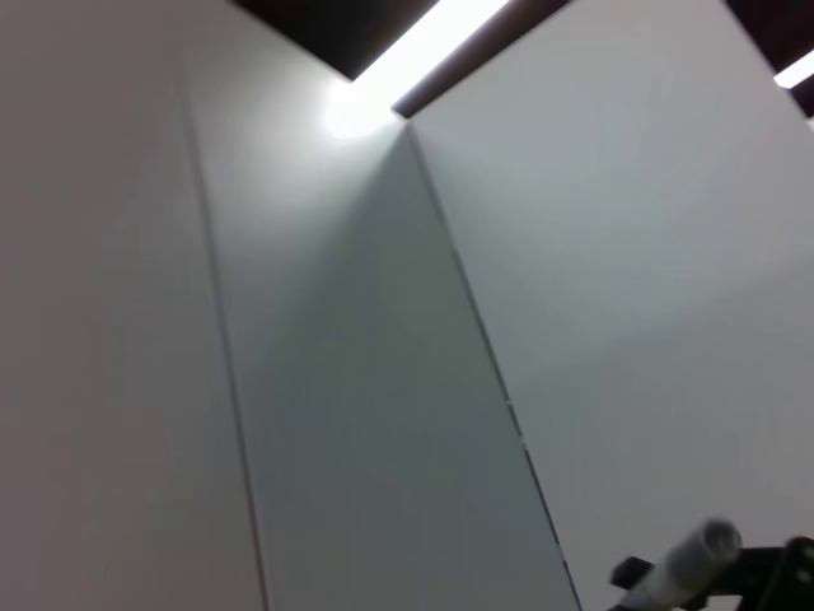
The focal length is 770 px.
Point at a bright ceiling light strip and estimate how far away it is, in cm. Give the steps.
Pixel: (450, 22)
Endpoints: (414, 25), (443, 58)
Span in the image = sqrt((443 - 414)**2 + (58 - 25)**2) = 44 px
Actual span ~ 19.2 cm
Distance = focal length * actual span / span in the image = 770 * 19.2 / 44 = 336.0 cm
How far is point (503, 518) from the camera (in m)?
0.740
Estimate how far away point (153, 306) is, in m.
0.519
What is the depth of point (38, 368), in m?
0.428
